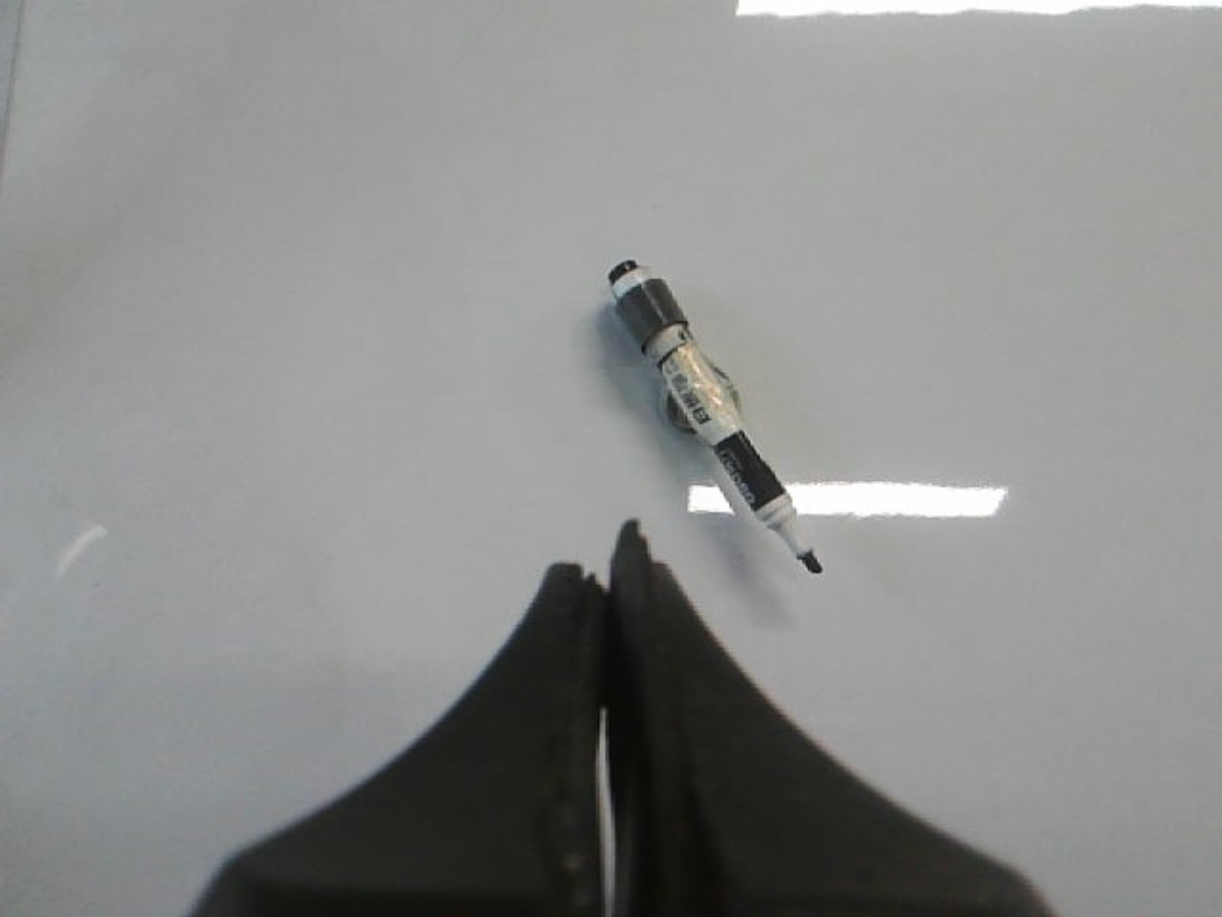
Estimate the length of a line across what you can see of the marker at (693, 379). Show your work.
Actual span ≈ 13.8 cm
Opposite edges: (618, 265), (821, 571)
Apparent span = sqrt((821 - 618)^2 + (571 - 265)^2) = 367 px
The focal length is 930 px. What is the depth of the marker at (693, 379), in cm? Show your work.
Depth = focal length * actual span / apparent span = 930 * 13.8 / 367 = 35.0 cm
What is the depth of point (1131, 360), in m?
0.374
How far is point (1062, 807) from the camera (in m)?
0.348
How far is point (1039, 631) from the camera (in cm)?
35.8
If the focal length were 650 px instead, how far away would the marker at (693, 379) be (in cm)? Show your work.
Depth = focal length * actual span / apparent span = 650 * 13.8 / 367 = 24.4 cm
